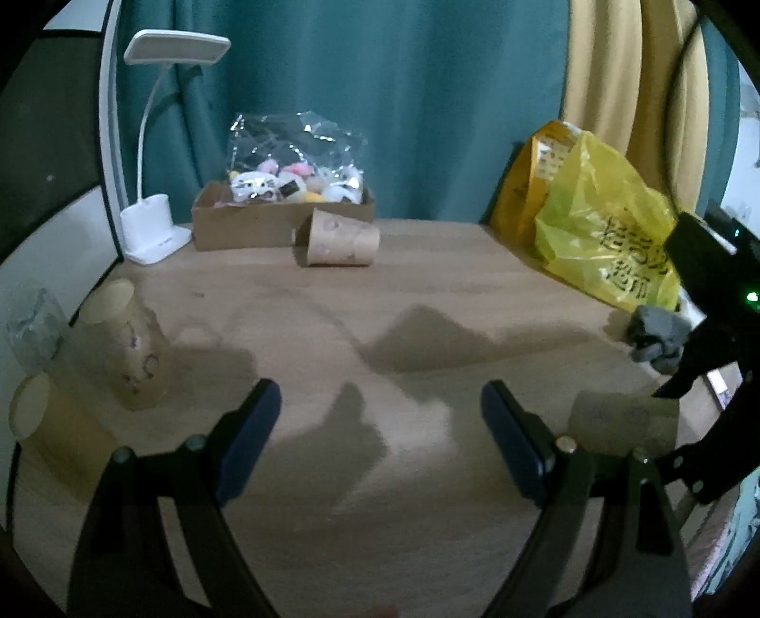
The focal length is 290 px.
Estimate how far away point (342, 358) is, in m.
0.25
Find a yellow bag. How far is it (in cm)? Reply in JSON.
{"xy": [603, 228], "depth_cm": 35.8}
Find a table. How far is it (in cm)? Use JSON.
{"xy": [380, 295], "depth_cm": 32.5}
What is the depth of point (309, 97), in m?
0.35
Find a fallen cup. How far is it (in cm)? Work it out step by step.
Pixel: (340, 240)
Edges: (308, 237), (378, 248)
Size in pixels = √((378 − 308)² + (248 − 237)²) = 71 px
Real size ≈ 8.4 cm
Depth = focal length × real size ÷ size in pixels = 290 × 8.4 ÷ 71 = 34.3 cm
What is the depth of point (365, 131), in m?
0.42
